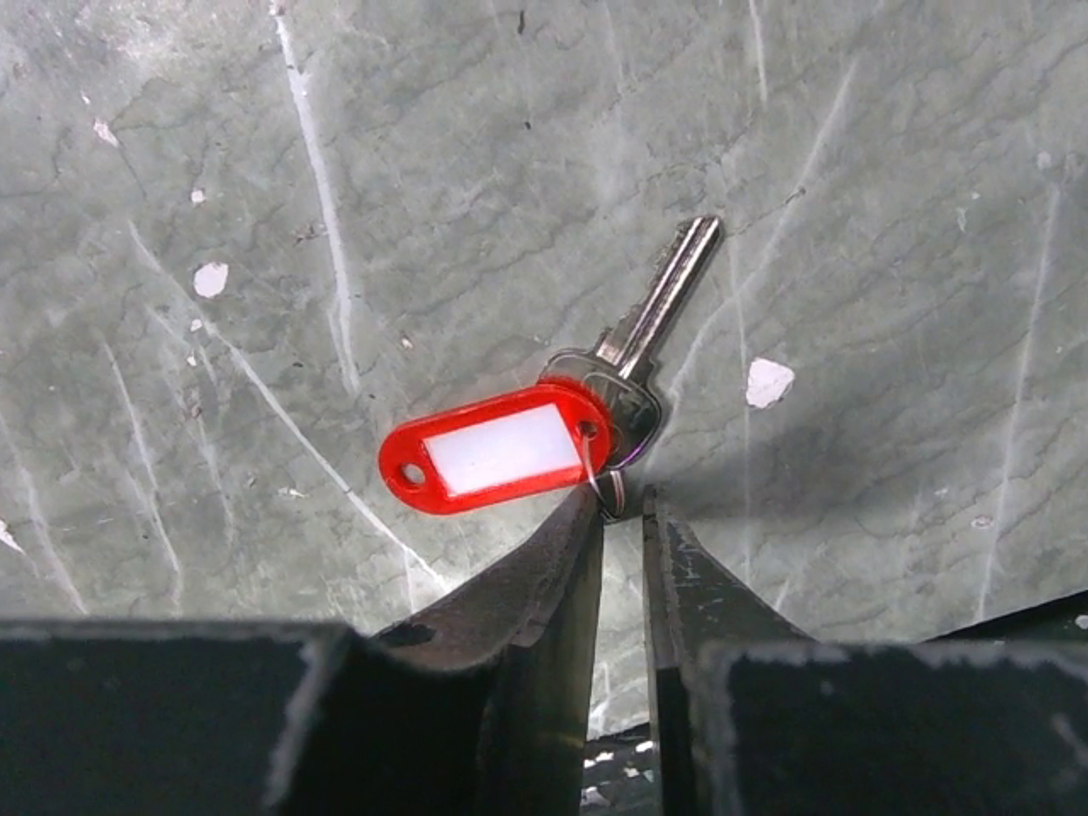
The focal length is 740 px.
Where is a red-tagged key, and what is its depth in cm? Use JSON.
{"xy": [517, 446], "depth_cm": 14.2}
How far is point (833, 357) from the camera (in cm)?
13.7
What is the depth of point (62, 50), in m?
0.122
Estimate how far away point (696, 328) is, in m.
0.136
